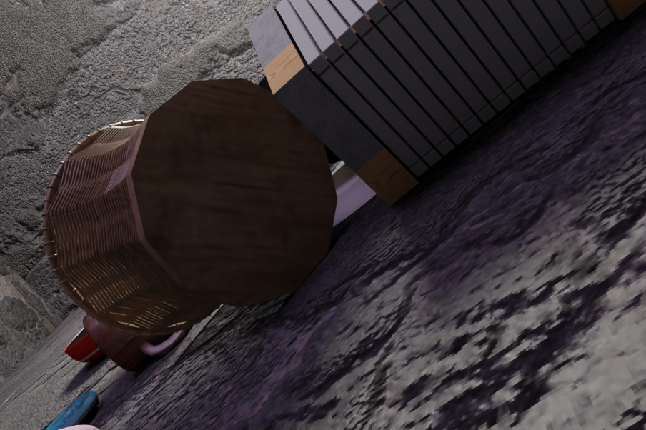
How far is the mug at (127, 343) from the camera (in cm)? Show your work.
Edges: (82, 321), (185, 335)
Actual span ≈ 12.0 cm
Span in pixels = √((185 − 82)² + (335 − 321)²) = 104 px
Focal length ≈ 660 px
Distance = focal length × actual span ÷ span in pixels = 660 × 12.0 ÷ 104 = 76.2 cm
